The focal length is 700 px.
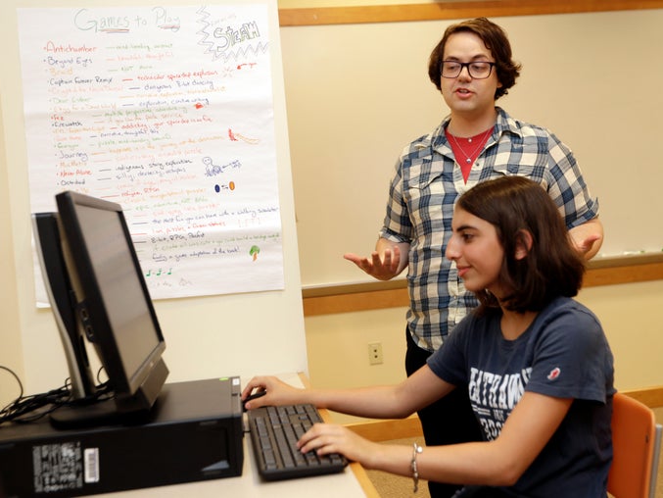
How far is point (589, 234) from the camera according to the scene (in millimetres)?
1926

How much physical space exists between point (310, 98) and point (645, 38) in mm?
1806

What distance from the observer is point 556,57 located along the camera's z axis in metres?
3.57

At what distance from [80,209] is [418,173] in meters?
1.13

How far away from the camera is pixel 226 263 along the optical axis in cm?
206

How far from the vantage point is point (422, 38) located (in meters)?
3.44

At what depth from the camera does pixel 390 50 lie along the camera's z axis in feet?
11.2

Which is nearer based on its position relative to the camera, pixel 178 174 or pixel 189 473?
pixel 189 473

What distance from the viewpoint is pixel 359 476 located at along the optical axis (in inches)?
45.9

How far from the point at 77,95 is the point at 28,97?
0.43ft

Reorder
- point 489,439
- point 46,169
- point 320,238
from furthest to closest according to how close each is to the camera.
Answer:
1. point 320,238
2. point 46,169
3. point 489,439

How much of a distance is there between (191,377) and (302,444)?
88 cm

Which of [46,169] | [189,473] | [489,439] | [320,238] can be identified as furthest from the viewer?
[320,238]

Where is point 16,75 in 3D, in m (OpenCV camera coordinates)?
(-0.88, -0.49, 1.96)

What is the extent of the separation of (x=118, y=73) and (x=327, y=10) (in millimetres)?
1601

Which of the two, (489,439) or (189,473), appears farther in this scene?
(489,439)

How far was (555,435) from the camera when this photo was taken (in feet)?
4.17

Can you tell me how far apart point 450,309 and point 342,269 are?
1.53 metres

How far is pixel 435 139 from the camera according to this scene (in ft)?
6.68

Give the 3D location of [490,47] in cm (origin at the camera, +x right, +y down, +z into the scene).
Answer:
(44, -56, 193)

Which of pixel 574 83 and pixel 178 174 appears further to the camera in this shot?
pixel 574 83

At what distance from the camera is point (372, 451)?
1219 millimetres

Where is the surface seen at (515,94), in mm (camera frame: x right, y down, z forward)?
(941, -788, 3549)
